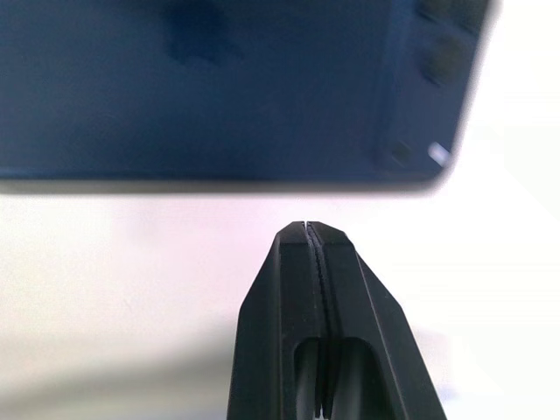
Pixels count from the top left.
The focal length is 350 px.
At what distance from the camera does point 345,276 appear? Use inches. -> About 2.7 inches
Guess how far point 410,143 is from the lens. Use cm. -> About 15.8 centimeters
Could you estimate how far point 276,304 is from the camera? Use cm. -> About 6.4 centimeters
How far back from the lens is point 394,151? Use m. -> About 0.156 meters
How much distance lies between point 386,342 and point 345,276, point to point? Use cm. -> About 1.5 centimeters
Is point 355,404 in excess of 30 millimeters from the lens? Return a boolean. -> True
